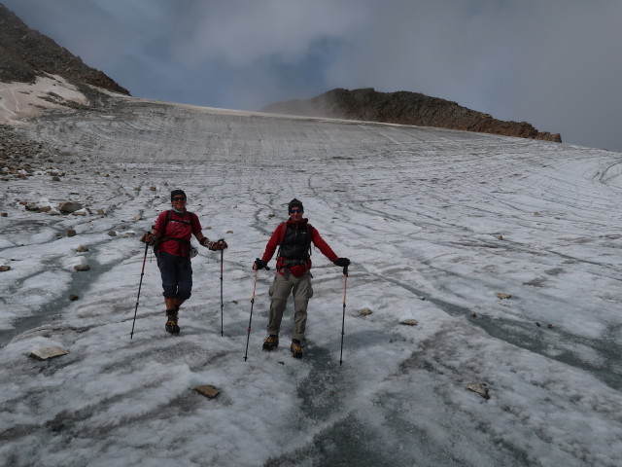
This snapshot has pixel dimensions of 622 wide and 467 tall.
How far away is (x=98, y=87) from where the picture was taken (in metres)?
40.5

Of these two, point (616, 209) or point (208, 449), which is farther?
point (616, 209)

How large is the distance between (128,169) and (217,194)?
708 centimetres

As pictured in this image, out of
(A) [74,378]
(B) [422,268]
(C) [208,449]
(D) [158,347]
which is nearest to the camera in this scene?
(C) [208,449]

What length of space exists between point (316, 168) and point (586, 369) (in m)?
19.9

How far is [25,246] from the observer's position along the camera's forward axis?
8.00 meters

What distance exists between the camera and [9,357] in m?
3.92

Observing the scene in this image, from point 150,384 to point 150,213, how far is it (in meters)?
10.0

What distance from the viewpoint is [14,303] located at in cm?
535

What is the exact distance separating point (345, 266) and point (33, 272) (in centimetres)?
578

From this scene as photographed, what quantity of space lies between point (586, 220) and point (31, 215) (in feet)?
58.5

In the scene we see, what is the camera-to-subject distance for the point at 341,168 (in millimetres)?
23078

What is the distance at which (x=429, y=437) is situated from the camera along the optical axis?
10.4 feet

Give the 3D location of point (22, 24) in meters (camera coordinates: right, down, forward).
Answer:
(-36.87, -26.67, 46.34)

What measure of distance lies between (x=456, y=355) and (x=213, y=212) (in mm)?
10662

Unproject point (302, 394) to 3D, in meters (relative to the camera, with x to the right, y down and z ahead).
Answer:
(-0.09, 1.67, 3.77)

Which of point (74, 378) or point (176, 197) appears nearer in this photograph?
point (74, 378)

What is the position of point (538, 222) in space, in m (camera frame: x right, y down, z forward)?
(7.76, -0.38, 12.33)

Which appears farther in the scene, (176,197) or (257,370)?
(176,197)

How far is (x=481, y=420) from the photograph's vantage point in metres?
3.37

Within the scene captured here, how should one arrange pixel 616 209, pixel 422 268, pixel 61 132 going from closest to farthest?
pixel 422 268 < pixel 616 209 < pixel 61 132

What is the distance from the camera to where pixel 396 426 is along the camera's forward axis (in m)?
3.29

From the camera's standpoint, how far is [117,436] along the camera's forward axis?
2.94m
